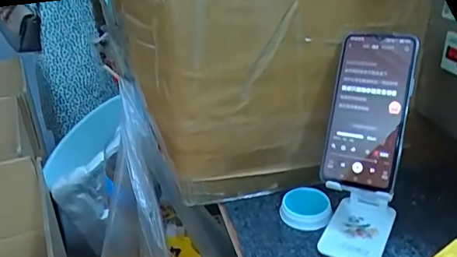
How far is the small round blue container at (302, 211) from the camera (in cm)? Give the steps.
Edges: (279, 210), (332, 210)
Real size parallel to the image plane ≈ 6.4 cm
Size in pixels = 332 - 279 = 53 px
Focal length ≈ 440 px
Distance from the camera = focal length · real size / size in pixels = 440 · 6.4 / 53 = 53.1 cm
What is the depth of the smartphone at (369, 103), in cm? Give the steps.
Edges: (383, 35), (355, 187)
Real size parallel to the image plane ≈ 15.9 cm
Size in pixels = √((383 - 355)² + (187 - 35)²) = 155 px
Distance from the camera = focal length · real size / size in pixels = 440 · 15.9 / 155 = 45.1 cm
